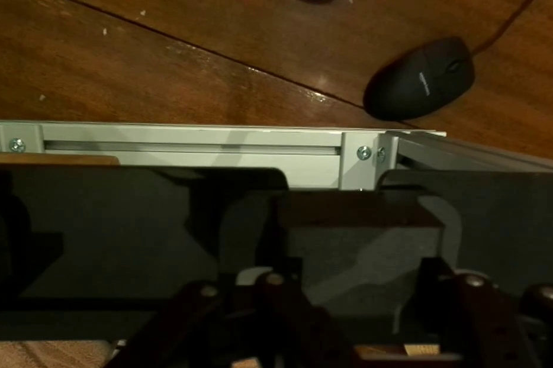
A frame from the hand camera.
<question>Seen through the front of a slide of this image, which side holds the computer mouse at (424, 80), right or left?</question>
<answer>Right.</answer>
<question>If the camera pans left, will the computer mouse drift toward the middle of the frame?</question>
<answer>No.</answer>
